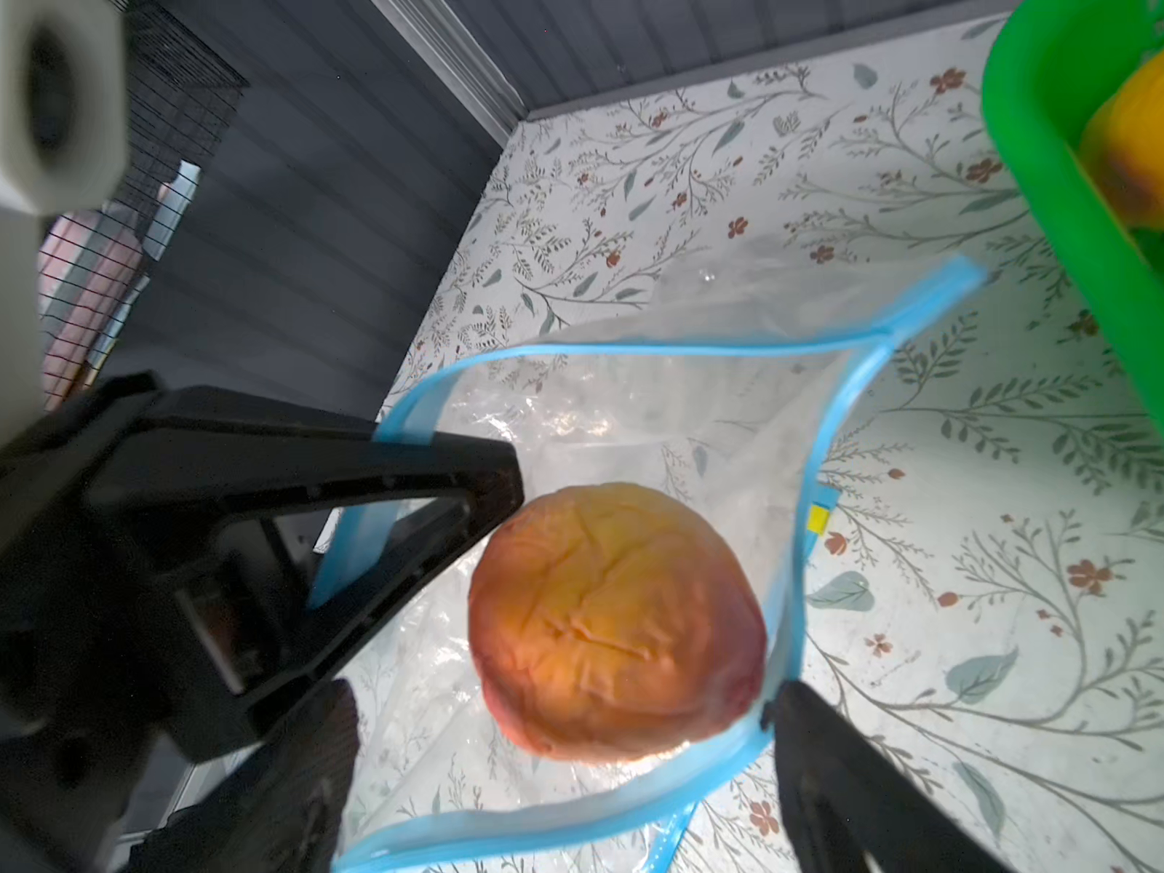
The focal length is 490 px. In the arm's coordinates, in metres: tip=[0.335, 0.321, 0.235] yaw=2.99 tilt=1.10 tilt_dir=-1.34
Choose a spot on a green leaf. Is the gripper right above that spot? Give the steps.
Green leaf: pixel (991, 804)
Going straight down, the gripper lands at: (573, 707)
Gap right in the image ≈ 0.058 m
Gap up in the image ≈ -0.030 m
Image right, in the arm's axes = (cos(yaw), sin(yaw)) = (cos(2.99), sin(2.99)) = (-0.989, 0.151)
Image up, in the arm's axes = (-sin(yaw), cos(yaw)) = (-0.151, -0.989)
Move = gap right × image right + gap up × image up = 0.058 × (-0.989, 0.151) + (-0.030) × (-0.151, -0.989) = (-0.053, 0.038) m
New position = tip + move = (0.335, 0.321) + (-0.053, 0.038) = (0.282, 0.359) m
Length of the move = √((-0.053)² + 0.038²) = 0.065 m
Lined up (within 0.02 m)? 0.065 ≥ 0.02, so no
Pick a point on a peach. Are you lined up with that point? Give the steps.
Peach: pixel (618, 628)
Going straight down, the gripper lands at: (573, 707)
Gap right in the image ≈ 0.012 m
Gap up in the image ≈ 0.012 m
Image right, in the arm's axes = (cos(yaw), sin(yaw)) = (cos(2.99), sin(2.99)) = (-0.989, 0.151)
Image up, in the arm's axes = (-sin(yaw), cos(yaw)) = (-0.151, -0.989)
Move = gap right × image right + gap up × image up = 0.012 × (-0.989, 0.151) + 0.012 × (-0.151, -0.989) = (-0.014, -0.010) m
New position = tip + move = (0.335, 0.321) + (-0.014, -0.010) = (0.321, 0.311) m
Length of the move = √((-0.014)² + (-0.010)²) = 0.017 m
Lined up (within 0.02 m)? 0.017 < 0.02, so yes
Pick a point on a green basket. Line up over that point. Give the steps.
Green basket: pixel (1069, 46)
Going straight down, the gripper lands at: (573, 707)
Gap right in the image ≈ 0.167 m
Gap up in the image ≈ 0.227 m
Image right, in the arm's axes = (cos(yaw), sin(yaw)) = (cos(2.99), sin(2.99)) = (-0.989, 0.151)
Image up, in the arm's axes = (-sin(yaw), cos(yaw)) = (-0.151, -0.989)
Move = gap right × image right + gap up × image up = 0.167 × (-0.989, 0.151) + 0.227 × (-0.151, -0.989) = (-0.199, -0.199) m
New position = tip + move = (0.335, 0.321) + (-0.199, -0.199) = (0.136, 0.122) m
Length of the move = √((-0.199)² + (-0.199)²) = 0.281 m
Lined up already (within 0.02 m)? 0.281 ≥ 0.02, so no
